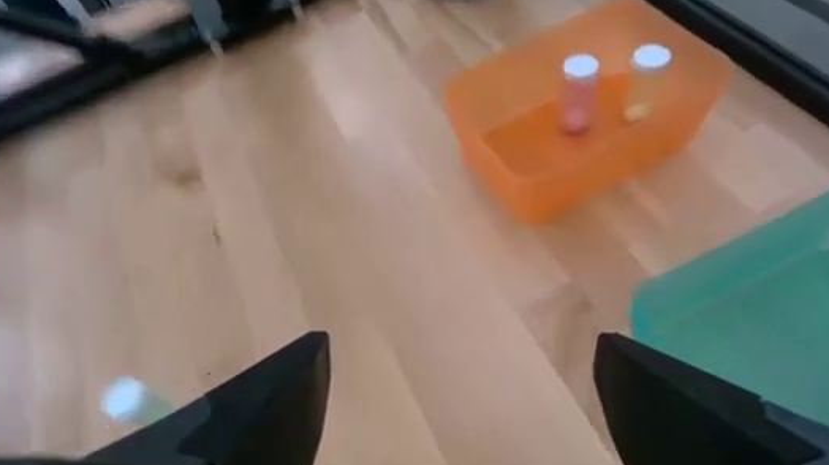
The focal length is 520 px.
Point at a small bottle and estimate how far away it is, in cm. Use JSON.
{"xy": [579, 65], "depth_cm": 40.4}
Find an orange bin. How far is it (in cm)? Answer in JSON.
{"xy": [502, 87], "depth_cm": 44.8}
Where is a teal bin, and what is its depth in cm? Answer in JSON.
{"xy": [787, 312], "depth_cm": 33.7}
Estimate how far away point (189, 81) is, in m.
0.617
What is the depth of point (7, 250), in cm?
52.1
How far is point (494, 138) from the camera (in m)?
0.468
